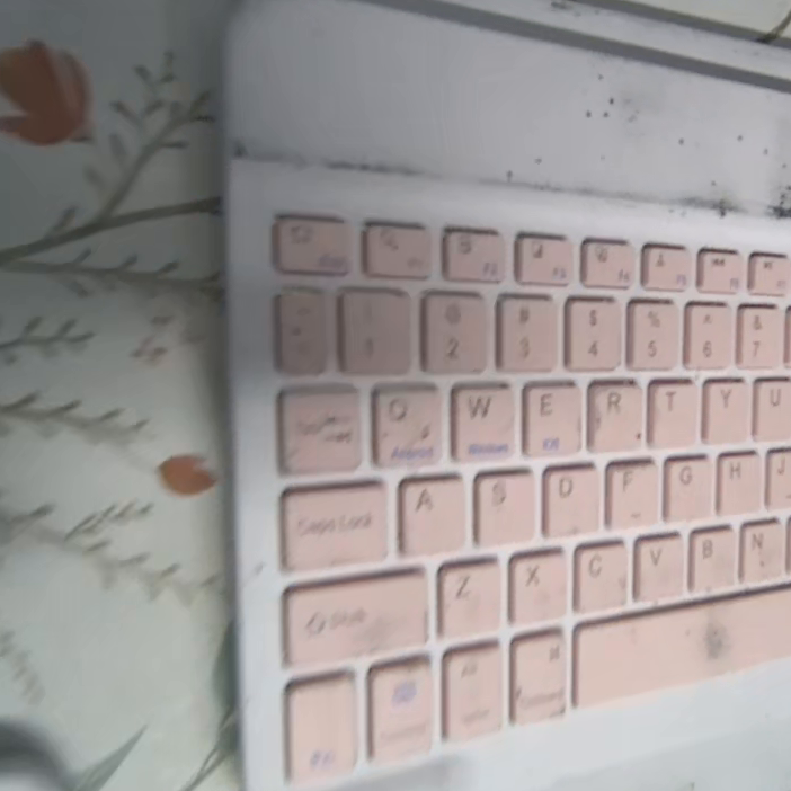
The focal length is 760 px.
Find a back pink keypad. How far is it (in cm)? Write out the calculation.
Position in the image: (634, 459)
Edges: (632, 234), (665, 689)
Size in pixels = √((665 - 632)² + (689 - 234)²) = 456 px
Physical size ≈ 10.2 cm
Depth = focal length × physical size / size in pixels = 760 × 10.2 / 456 = 17.0 cm
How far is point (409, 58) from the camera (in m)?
0.150
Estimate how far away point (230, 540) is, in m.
0.147
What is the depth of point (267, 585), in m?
0.140
